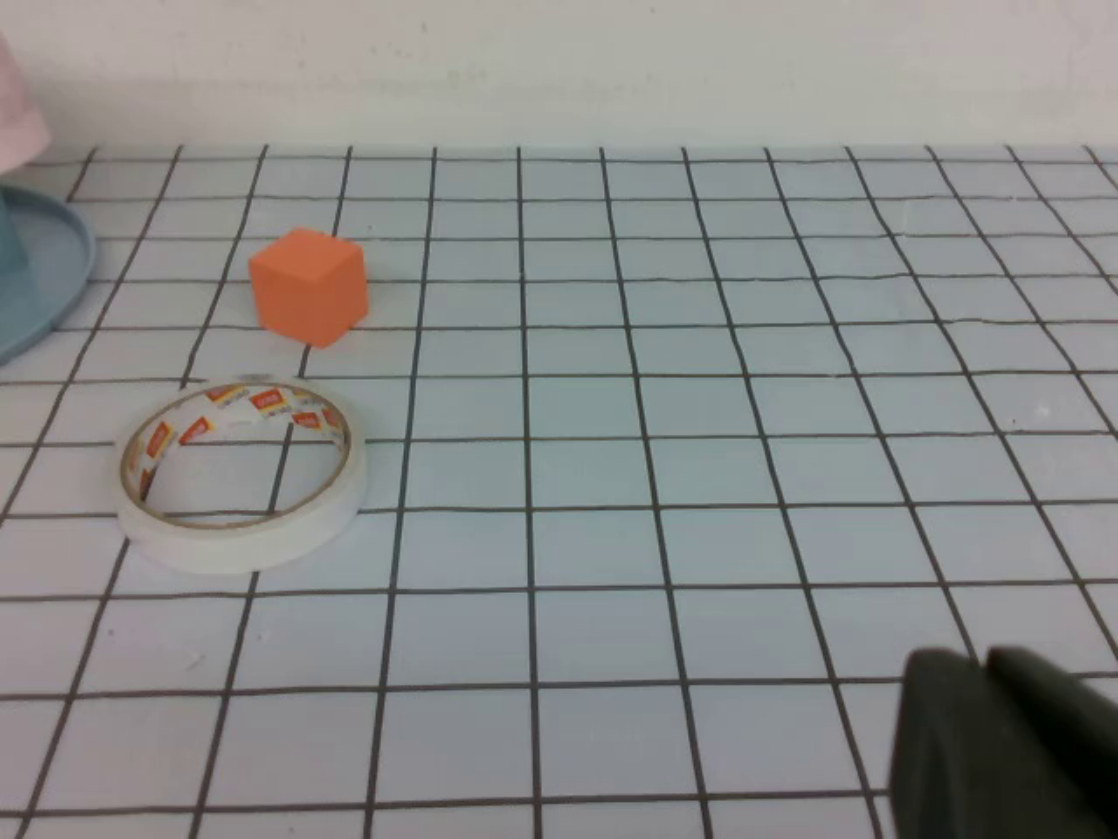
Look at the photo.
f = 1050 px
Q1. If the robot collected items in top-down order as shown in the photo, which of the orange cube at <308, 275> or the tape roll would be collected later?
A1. the tape roll

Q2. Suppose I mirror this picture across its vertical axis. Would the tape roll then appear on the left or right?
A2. right

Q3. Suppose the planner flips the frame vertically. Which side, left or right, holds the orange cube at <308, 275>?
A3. left

